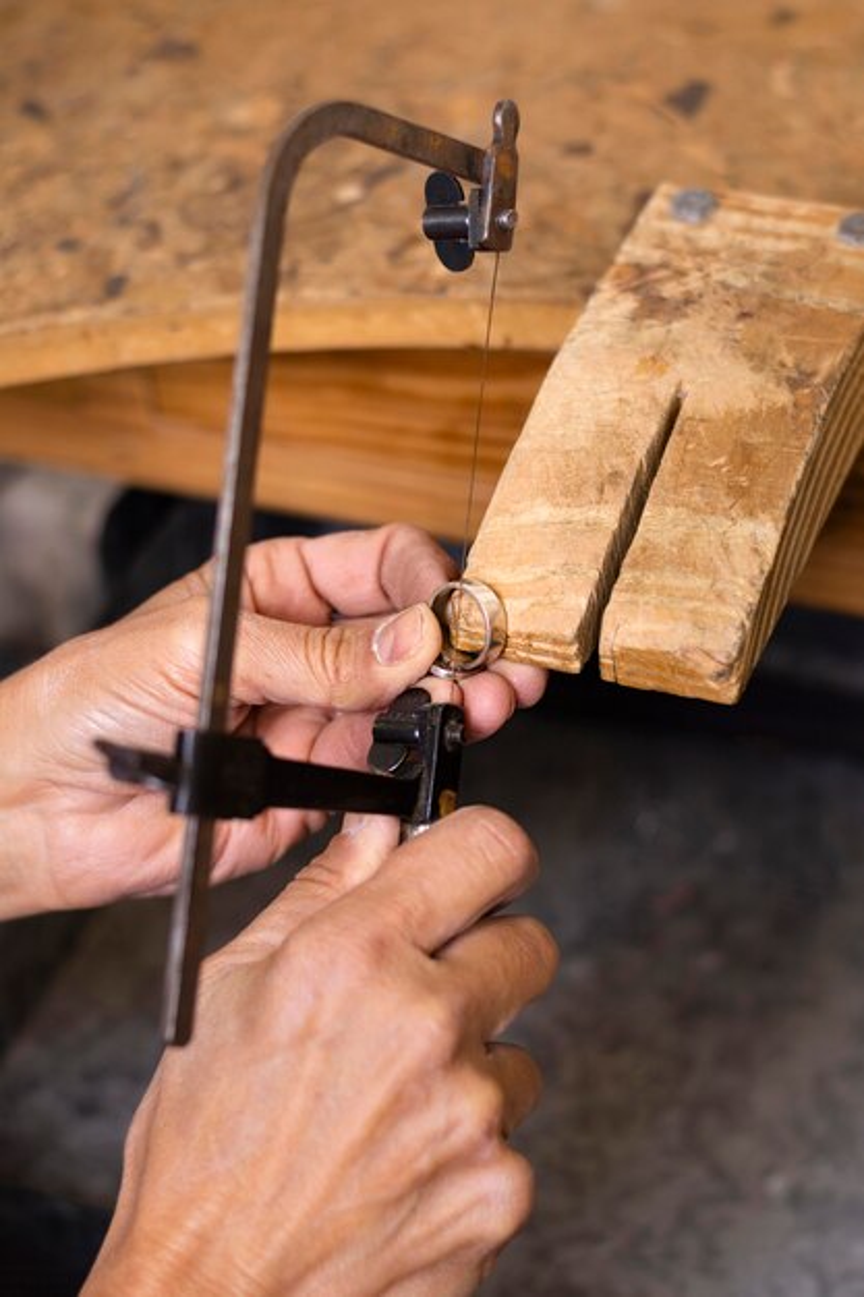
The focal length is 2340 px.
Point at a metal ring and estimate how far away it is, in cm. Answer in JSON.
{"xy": [490, 622], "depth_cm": 50.8}
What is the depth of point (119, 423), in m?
0.740
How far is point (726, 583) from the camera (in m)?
0.497
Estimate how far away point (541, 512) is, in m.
0.519
